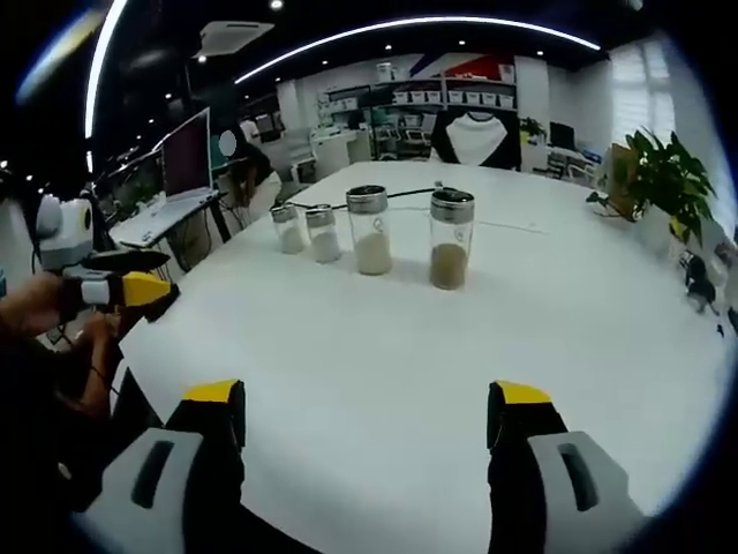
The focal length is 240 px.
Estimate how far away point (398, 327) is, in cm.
27.8
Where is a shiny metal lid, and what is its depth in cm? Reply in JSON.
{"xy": [452, 207], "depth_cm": 25.5}
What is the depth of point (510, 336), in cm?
23.9
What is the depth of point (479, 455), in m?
0.146
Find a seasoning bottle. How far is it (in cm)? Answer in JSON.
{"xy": [364, 201], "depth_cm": 29.6}
